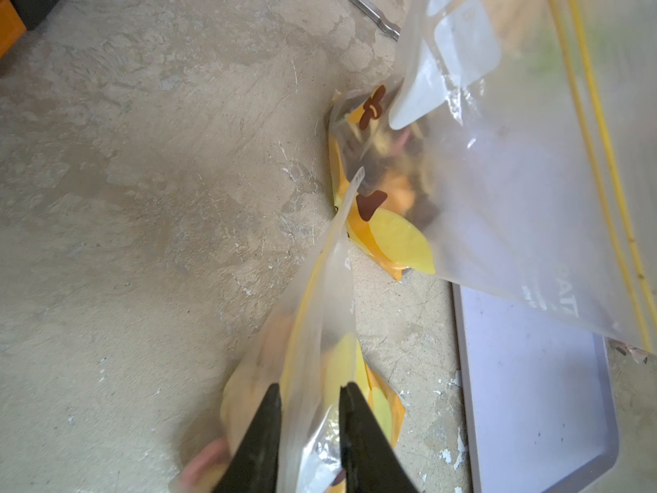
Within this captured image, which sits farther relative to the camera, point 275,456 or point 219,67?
point 219,67

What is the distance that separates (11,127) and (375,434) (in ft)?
0.730

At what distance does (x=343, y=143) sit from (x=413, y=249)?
78 millimetres

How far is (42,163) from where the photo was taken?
143mm

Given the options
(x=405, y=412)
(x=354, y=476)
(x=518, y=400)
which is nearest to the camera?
(x=354, y=476)

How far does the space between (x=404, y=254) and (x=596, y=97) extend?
0.099 meters

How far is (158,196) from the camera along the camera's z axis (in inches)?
6.66

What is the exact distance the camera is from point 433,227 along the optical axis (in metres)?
0.156

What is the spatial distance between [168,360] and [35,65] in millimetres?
176

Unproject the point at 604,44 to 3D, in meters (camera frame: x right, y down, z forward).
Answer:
(0.085, -0.058, 0.090)

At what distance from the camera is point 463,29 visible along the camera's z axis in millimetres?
114

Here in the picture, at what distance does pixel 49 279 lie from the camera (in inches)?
5.47

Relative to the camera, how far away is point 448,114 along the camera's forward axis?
13.2cm

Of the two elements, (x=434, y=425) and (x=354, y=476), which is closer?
(x=354, y=476)

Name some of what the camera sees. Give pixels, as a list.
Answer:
- ziploc bag (325, 290)

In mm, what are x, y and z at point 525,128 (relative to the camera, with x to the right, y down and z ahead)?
(78, -44, 114)

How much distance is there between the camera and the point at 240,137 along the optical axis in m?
0.200

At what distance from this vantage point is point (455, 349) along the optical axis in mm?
276
